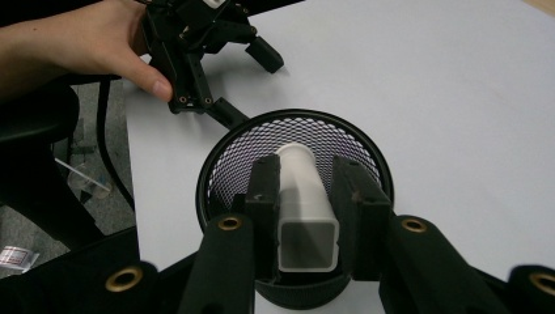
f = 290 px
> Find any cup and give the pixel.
<229, 160>
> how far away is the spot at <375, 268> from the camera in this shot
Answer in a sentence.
The depth is 2.9 in.
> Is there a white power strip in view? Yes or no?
No
